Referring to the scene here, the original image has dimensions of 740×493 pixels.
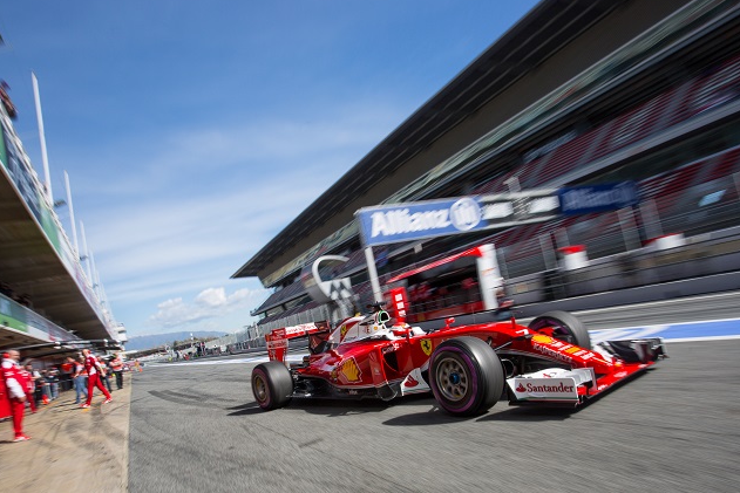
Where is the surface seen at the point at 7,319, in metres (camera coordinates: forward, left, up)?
(15.96, 11.42, -2.29)

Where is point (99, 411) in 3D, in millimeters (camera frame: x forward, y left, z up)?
(12588, 6713, -4098)

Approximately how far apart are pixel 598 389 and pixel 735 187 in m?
10.2

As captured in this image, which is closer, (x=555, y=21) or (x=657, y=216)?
(x=657, y=216)

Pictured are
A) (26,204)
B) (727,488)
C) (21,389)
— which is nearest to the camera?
(727,488)

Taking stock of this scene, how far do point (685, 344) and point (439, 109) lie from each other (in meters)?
23.3

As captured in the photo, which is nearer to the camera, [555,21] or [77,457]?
[77,457]

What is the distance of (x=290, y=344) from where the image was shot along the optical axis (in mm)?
32011

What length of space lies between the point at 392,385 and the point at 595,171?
16.5 m

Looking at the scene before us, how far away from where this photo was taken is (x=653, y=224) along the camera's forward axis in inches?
514

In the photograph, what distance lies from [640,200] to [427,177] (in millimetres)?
15672

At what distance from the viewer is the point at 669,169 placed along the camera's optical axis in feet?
55.7

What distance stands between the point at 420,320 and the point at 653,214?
860 centimetres

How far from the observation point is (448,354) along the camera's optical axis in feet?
15.4

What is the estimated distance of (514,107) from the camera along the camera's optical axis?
24.5 meters

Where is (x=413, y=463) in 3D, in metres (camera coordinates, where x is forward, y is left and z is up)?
(3.70, -0.31, -1.57)

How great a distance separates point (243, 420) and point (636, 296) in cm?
987

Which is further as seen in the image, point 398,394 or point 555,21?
point 555,21

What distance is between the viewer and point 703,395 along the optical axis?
13.1 ft

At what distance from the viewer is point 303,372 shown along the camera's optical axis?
7433mm

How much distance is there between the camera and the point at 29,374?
18235 mm

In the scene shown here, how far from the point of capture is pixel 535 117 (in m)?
22.4

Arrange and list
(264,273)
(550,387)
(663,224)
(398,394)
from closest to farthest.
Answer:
(550,387)
(398,394)
(663,224)
(264,273)
